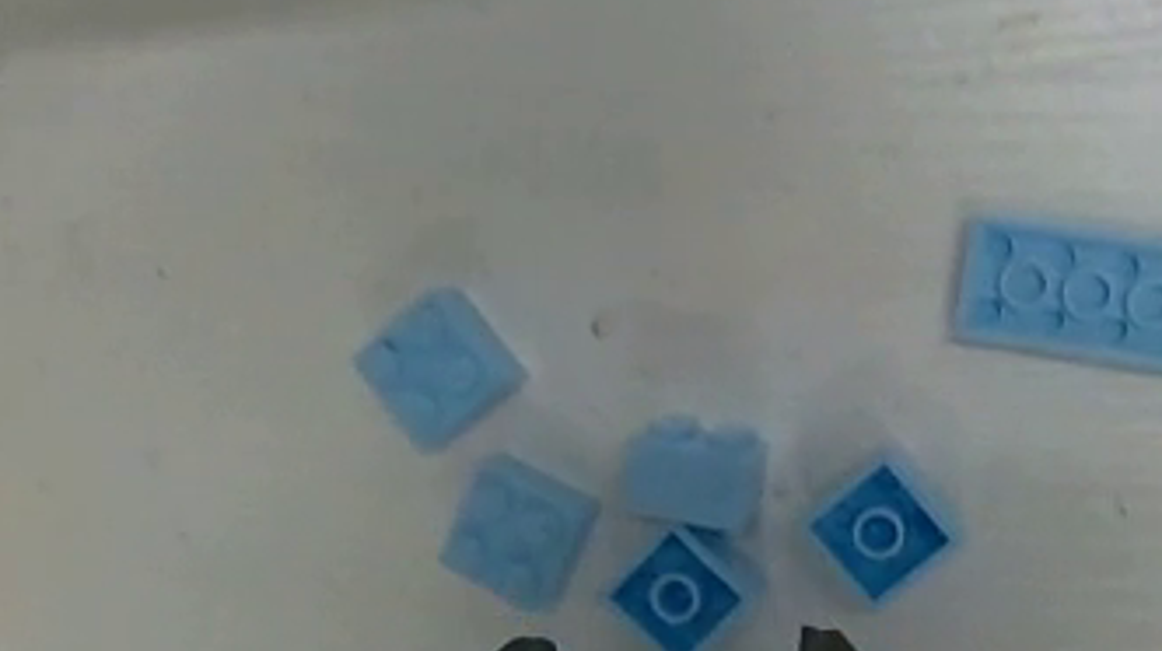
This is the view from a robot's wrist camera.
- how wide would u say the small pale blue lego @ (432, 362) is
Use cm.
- My estimate is 1.8cm.
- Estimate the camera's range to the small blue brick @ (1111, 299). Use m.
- Roughly 0.172m.
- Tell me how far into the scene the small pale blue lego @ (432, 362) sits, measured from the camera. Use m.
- Close to 0.188m.
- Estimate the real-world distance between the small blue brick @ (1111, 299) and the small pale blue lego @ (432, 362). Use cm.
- Approximately 8.9cm.
